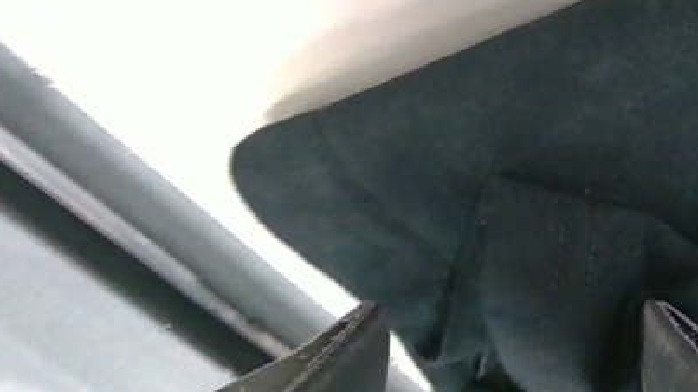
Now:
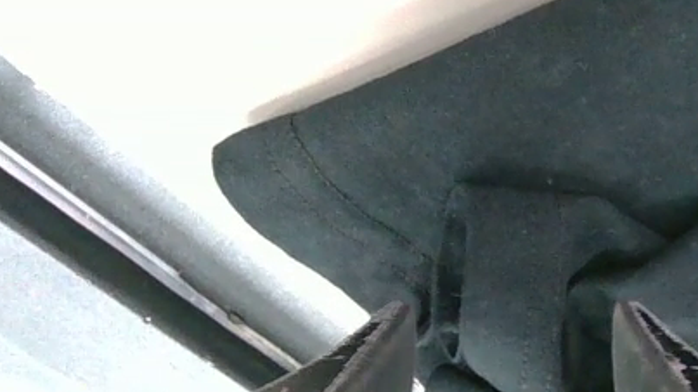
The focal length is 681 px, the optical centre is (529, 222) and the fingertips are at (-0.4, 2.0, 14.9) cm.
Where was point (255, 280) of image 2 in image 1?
[276, 287]
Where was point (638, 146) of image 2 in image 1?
[685, 153]
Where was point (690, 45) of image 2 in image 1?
out of view
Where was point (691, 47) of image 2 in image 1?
out of view
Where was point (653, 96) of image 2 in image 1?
out of view
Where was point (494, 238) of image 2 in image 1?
[526, 244]
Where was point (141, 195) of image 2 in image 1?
[159, 198]
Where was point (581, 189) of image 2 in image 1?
[622, 200]
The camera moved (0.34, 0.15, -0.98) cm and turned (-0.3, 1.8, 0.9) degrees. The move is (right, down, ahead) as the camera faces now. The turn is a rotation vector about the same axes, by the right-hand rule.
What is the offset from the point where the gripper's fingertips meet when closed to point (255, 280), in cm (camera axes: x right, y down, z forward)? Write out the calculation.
Match in image 1: (276, 287)
Lens distortion: small
With the camera's turn undone = (276, 287) rotated by (0.3, -1.8, -0.9) degrees = (253, 288)
Shift in y = 288 - 280 = 8 px, too small to triangulate
Depth by eye ≈ 19.7 cm
Right of the camera = (x - centre x) × depth / focal length = (255 - 529) × 19.7 / 681 = -7.9 cm
Down from the camera = (y - centre y) × depth / focal length = (280 - 222) × 19.7 / 681 = 1.7 cm
From the fingertips = (right, down, depth) - fingertips = (-7.9, 1.7, 19.7) - (-0.4, 2.0, 14.9) = (-7.5, -0.3, 4.8) cm
Is that point where the fingertips would close? no
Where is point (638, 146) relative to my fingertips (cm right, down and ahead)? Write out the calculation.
Match in image 1: (685, 153)
Lens distortion: small
With the camera's turn undone = (685, 153) rotated by (0.3, -1.8, -0.9) degrees = (662, 148)
Shift in x = 662 - 638 = 24 px
Pixels from centre = 662 - 529 = 133 px
Depth = (focal length × move right - pixels from centre × move ahead) / shift = (681 × 0.34 - 133 × (-0.98)) / 24 = (231.54 - (-130.34)) / 24 = 361.88 / 24 = 15.1 cm
Right of the camera = (x - centre x) × depth / focal length = (638 - 529) × 15.1 / 681 = 2.4 cm
Down from the camera = (y - centre y) × depth / focal length = (146 - 222) × 15.1 / 681 = -1.7 cm
From the fingertips = (right, down, depth) - fingertips = (2.4, -1.7, 15.1) - (-0.4, 2.0, 14.9) = (2.8, -3.7, 0.2) cm
Is that point where the fingertips would close? no
